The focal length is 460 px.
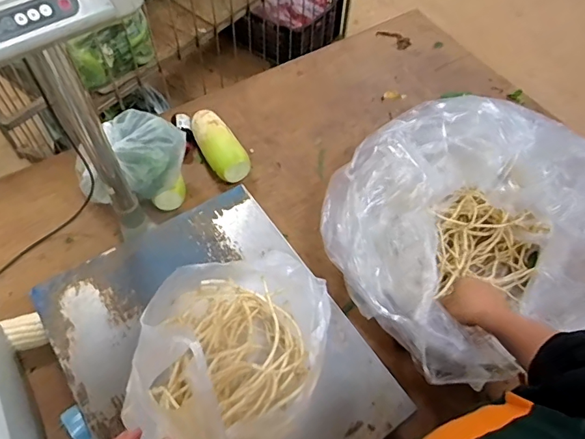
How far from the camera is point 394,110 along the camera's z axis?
3.756 ft

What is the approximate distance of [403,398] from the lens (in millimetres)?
659

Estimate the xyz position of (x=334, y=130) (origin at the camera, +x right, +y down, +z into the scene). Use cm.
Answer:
(10.0, -21.3, 110.3)

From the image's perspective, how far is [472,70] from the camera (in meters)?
1.23

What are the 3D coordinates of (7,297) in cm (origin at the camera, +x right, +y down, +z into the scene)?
(-52.1, 14.3, 86.3)

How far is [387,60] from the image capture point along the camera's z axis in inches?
48.72

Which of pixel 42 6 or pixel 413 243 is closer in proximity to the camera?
pixel 42 6

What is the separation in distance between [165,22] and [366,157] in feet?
2.75

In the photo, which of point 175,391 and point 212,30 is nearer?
point 175,391

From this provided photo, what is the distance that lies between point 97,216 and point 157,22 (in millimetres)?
725

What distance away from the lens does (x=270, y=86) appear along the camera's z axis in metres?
1.17

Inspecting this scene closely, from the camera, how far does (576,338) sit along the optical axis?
55.0 cm

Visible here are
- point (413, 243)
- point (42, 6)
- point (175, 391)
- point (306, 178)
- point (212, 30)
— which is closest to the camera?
point (42, 6)

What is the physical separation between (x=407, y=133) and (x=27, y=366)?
2.619 feet

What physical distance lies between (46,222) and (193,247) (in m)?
0.36

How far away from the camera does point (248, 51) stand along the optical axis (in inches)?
72.60

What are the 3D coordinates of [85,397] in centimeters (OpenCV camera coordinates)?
(-29.0, 25.0, 65.9)

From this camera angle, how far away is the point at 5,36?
0.46 metres

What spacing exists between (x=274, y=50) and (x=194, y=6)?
478 mm

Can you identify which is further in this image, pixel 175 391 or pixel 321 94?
pixel 321 94

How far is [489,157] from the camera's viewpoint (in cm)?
83.6

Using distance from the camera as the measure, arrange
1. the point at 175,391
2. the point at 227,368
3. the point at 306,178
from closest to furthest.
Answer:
the point at 175,391
the point at 227,368
the point at 306,178

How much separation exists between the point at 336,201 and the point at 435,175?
181mm
